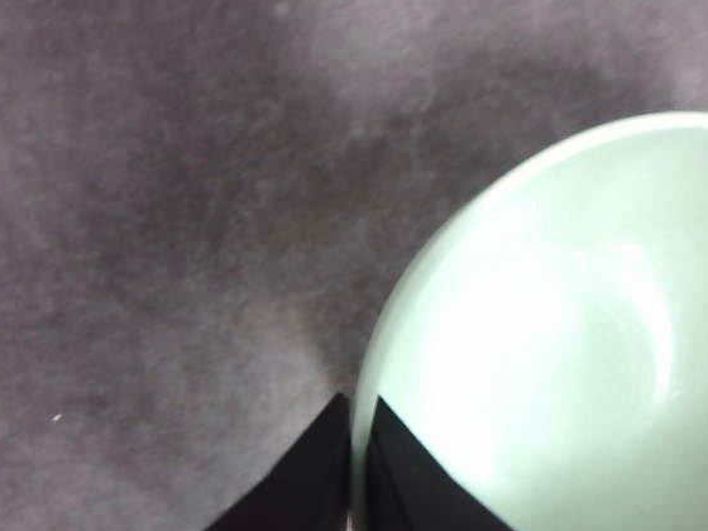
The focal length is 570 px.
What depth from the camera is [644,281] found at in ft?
0.499

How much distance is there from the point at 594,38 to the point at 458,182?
0.060m

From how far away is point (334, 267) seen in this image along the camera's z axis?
0.161 metres

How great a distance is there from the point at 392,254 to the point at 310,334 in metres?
0.033

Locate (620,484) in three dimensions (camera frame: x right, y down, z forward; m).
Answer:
(0.072, 0.059, 0.154)

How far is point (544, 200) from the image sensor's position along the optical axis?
131 millimetres

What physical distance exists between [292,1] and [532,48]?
70mm

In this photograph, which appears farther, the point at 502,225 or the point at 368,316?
the point at 368,316

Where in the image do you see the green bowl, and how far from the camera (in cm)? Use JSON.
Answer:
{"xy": [577, 347], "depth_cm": 15.6}

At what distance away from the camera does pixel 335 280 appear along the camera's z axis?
0.162 m

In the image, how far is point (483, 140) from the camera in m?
0.167

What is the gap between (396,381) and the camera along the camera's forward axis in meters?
0.129

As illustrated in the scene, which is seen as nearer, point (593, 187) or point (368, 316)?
point (593, 187)

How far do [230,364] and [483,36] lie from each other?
0.385 feet

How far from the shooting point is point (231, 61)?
0.504 feet

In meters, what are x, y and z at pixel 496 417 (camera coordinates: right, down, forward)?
(0.038, 0.041, 0.153)

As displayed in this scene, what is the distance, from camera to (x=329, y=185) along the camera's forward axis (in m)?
0.160

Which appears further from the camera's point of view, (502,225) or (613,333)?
(613,333)
